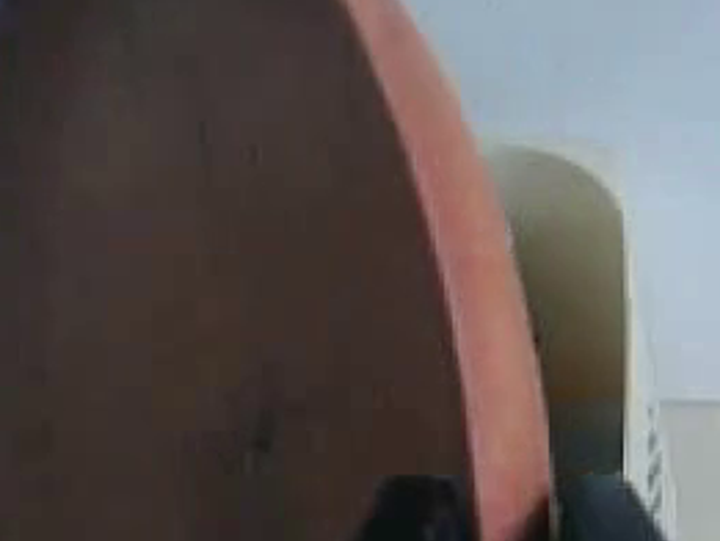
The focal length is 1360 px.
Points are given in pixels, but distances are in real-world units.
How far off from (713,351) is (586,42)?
149 mm

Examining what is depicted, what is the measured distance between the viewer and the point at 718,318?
48.3 cm

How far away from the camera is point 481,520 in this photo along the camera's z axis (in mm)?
99

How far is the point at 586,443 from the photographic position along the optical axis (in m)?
0.467

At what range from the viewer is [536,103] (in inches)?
16.97

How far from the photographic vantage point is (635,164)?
44.0 centimetres

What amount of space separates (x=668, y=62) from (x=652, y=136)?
1.21 inches

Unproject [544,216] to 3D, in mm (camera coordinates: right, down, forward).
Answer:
(61, -18, 445)

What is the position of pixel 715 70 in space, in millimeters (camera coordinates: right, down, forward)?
(108, -61, 404)

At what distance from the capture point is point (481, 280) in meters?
0.107

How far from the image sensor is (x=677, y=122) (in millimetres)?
421

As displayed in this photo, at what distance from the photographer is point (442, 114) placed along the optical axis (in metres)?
0.113

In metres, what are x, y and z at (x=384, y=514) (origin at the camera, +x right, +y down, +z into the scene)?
(0.002, 0.019, 0.108)

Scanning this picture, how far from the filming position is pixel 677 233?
0.457m

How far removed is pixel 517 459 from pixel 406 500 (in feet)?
0.040
